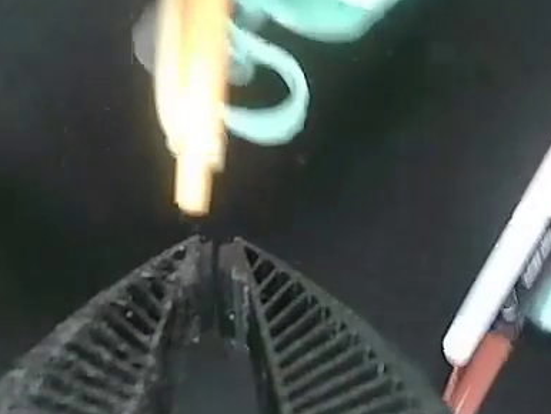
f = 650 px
What's the camera depth reading for the spot at pixel <461, 337> in m?
0.284 metres
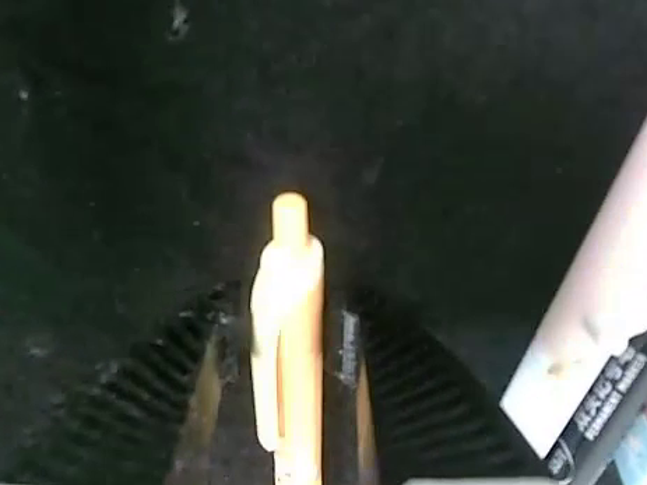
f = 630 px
What's the camera depth reading for the spot at pixel <140, 168> in m?
0.107 metres
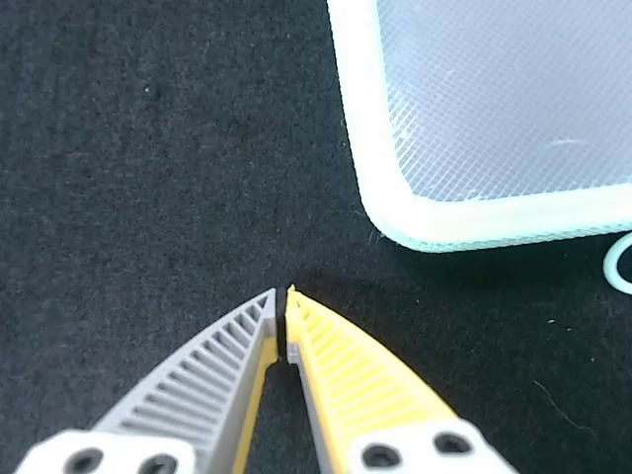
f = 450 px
What's the camera depth reading for the spot at pixel <193, 16> in m?
0.152 metres
